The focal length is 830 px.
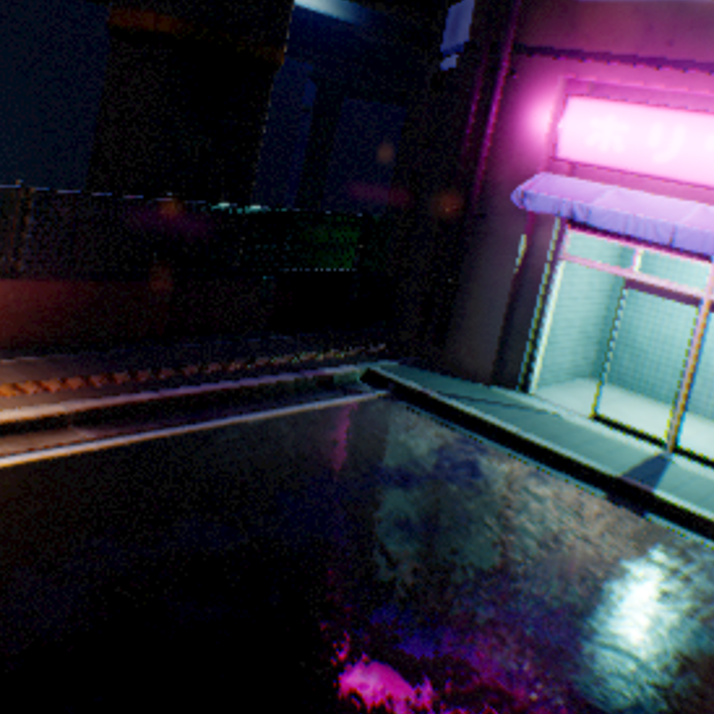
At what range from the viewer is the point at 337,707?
6488 millimetres

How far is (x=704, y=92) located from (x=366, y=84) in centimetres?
4750

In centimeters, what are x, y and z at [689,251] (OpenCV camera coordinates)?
(502, -172, 1305)

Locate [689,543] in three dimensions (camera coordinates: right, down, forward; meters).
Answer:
(3.92, 2.08, 10.90)

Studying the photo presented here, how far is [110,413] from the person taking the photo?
403 inches

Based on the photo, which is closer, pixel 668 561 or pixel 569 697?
pixel 569 697

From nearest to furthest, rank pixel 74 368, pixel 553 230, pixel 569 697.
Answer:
pixel 569 697 < pixel 74 368 < pixel 553 230

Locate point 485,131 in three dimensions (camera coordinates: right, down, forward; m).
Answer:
(2.19, -3.92, 13.99)

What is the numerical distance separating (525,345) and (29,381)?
823 centimetres

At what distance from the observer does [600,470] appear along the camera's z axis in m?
12.0

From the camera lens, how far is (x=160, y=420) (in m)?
10.6

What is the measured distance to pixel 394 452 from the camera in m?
11.5

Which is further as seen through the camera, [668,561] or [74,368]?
[74,368]

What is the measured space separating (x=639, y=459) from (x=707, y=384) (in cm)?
401

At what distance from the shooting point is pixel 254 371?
1270cm

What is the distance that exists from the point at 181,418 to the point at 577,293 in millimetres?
8180

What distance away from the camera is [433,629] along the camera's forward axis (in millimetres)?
7750

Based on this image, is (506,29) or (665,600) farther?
(506,29)

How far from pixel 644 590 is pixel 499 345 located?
595cm

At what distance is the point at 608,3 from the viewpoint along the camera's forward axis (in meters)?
12.9

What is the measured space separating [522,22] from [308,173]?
50012 millimetres

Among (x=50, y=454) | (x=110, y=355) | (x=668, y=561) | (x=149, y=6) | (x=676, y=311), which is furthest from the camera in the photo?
(x=676, y=311)

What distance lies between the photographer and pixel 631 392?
55.1 ft
